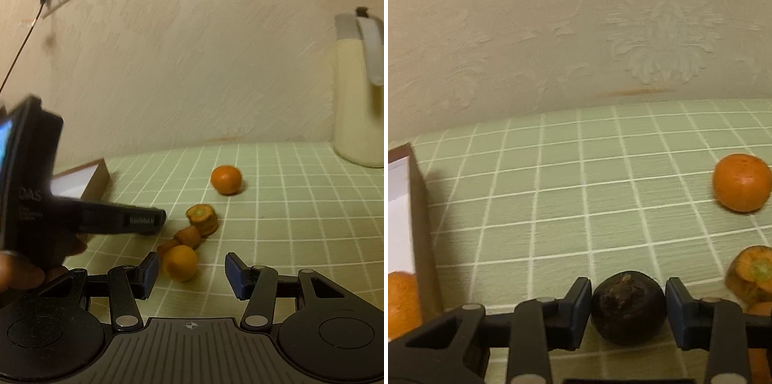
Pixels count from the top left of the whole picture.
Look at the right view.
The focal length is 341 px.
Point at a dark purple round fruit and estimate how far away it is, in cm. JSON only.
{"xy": [628, 314], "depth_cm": 13.6}
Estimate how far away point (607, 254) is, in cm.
20.8
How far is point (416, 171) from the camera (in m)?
0.233
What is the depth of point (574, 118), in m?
0.345
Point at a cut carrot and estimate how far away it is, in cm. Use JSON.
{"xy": [760, 273], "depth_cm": 16.5}
